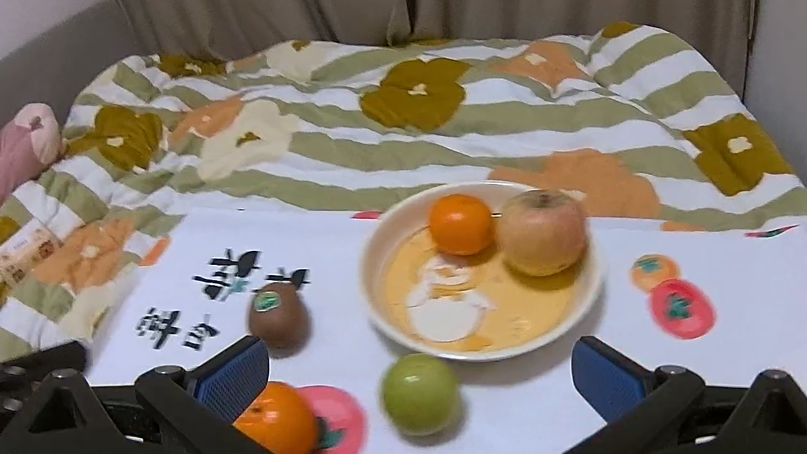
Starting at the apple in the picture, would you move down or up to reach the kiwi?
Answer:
down
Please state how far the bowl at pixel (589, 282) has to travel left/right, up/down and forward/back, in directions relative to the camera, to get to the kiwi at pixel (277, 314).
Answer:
left: 24.3 cm, down: 2.6 cm, forward: 0.9 cm
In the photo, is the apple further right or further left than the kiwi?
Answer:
right
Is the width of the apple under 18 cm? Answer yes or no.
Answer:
yes
